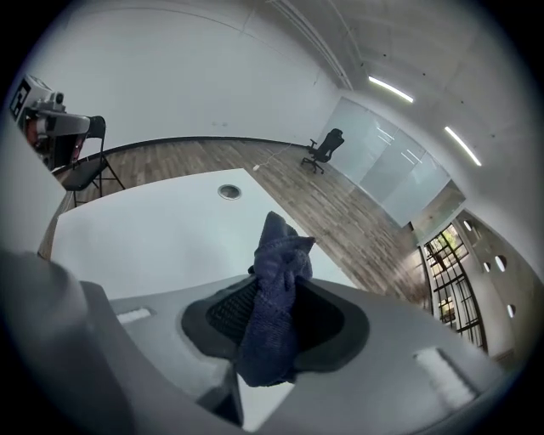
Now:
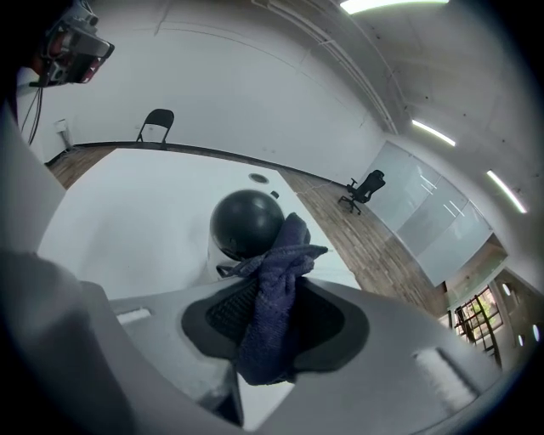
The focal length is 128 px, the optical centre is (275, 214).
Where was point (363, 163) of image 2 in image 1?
[319, 121]
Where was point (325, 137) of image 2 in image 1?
[278, 100]
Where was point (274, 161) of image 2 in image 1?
[227, 134]
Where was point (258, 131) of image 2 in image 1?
[203, 106]
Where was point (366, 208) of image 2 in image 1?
[328, 166]
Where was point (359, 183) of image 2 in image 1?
[319, 144]
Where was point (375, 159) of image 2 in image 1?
[331, 115]
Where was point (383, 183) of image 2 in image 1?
[342, 140]
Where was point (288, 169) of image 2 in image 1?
[244, 140]
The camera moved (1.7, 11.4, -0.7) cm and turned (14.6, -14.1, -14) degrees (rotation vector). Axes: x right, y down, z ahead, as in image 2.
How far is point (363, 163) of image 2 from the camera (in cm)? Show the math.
Match in image 1: (319, 121)
Lens distortion: too large to triangulate
Estimated depth ≈ 363.7 cm
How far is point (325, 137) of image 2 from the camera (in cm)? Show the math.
Match in image 1: (278, 100)
Lens distortion: too large to triangulate
Estimated depth ≈ 272.3 cm
